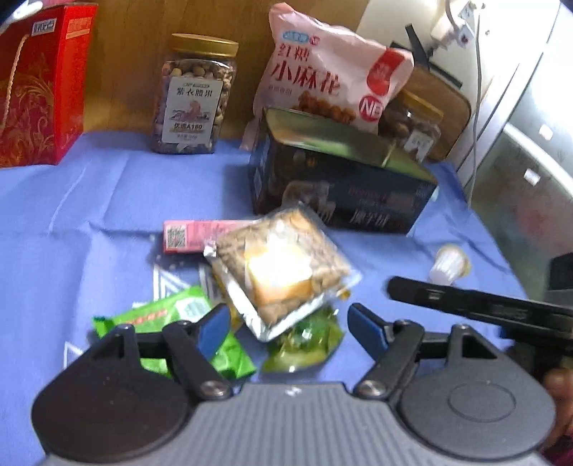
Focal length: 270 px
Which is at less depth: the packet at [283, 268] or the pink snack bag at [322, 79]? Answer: The packet
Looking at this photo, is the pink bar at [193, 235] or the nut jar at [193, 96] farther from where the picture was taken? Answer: The nut jar
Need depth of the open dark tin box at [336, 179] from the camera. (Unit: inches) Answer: 9.7 inches
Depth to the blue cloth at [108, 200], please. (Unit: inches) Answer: 8.1 inches
